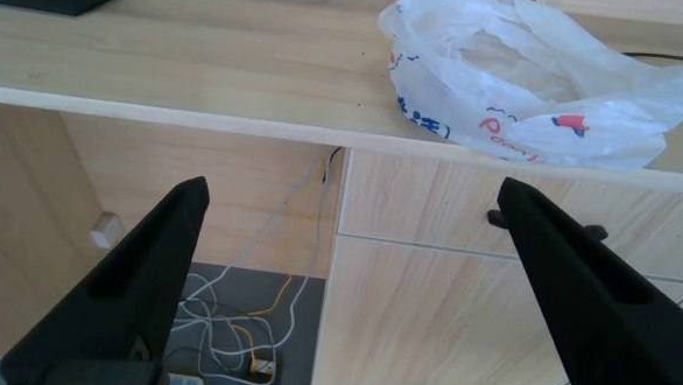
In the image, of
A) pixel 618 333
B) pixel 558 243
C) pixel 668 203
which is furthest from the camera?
pixel 668 203

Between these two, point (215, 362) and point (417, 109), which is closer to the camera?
point (417, 109)

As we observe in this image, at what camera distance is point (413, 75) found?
37.9 cm

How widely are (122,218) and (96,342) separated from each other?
1.348 meters

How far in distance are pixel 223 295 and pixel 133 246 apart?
128.8cm

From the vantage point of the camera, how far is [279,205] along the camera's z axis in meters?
1.138

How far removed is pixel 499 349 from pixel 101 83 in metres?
0.682

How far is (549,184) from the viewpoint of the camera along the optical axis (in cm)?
40.1

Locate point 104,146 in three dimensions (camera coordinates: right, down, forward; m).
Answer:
(-0.648, -0.126, 1.032)

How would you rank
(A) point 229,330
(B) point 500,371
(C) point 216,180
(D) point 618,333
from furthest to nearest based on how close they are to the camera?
(A) point 229,330
(C) point 216,180
(B) point 500,371
(D) point 618,333

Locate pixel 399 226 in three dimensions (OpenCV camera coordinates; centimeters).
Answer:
(7.0, 4.1, 46.1)

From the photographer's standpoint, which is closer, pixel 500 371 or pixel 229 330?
pixel 500 371

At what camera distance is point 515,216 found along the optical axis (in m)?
0.127

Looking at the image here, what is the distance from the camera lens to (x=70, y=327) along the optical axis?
0.229 ft

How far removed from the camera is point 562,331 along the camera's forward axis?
3.92 inches

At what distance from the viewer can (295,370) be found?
1143 millimetres

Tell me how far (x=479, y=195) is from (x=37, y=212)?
1070 millimetres

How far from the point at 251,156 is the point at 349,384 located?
0.602 metres

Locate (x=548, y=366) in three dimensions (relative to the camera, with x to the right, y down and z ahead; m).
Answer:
(0.359, 0.302, 0.664)

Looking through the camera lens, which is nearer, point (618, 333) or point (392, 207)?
point (618, 333)

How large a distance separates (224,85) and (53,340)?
39.0cm

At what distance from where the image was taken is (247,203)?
1142 millimetres

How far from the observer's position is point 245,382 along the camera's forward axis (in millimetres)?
1113
